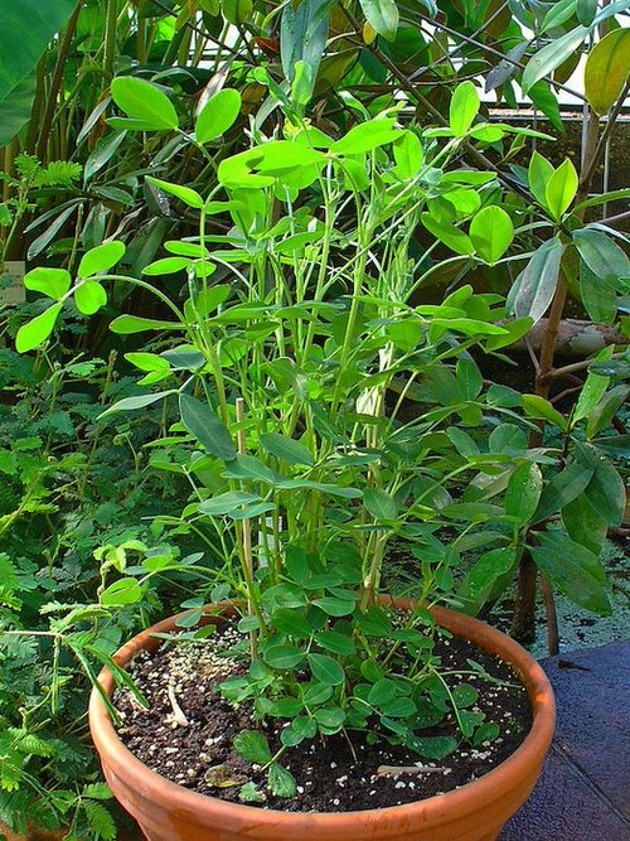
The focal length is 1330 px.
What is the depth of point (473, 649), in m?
1.276
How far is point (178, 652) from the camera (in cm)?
127.2
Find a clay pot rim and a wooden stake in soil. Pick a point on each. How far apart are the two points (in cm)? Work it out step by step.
Clay pot rim: at (343, 818), depth ≈ 100.2 cm
Wooden stake in soil: at (246, 521), depth ≈ 111.1 cm
Gap in the image plane ≈ 22.9 cm
Depth gap = 111.1 − 100.2 = 10.9 cm
Total distance = √(gap in the image plane² + depth gap²) = √(22.9² + 10.9²) = 25.4 cm
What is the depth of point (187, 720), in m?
1.167
